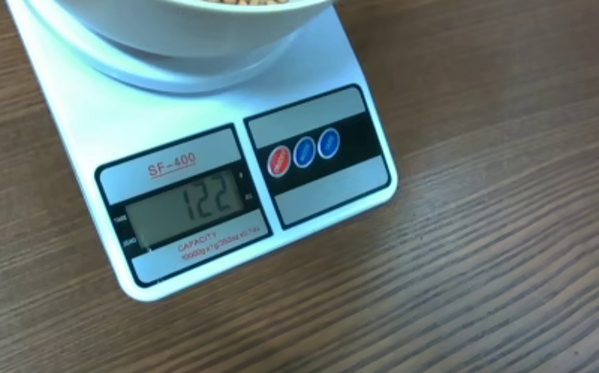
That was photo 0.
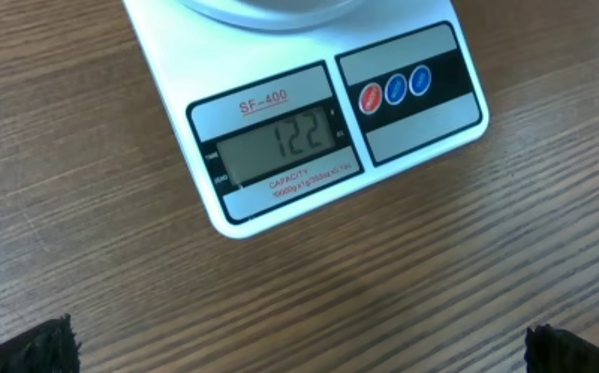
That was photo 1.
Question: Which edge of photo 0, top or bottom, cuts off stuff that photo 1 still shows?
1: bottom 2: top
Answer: 1

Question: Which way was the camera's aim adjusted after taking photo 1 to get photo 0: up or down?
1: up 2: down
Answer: 1

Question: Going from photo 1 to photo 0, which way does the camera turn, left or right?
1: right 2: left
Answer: 1

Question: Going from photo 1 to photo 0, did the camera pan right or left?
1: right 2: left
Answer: 1

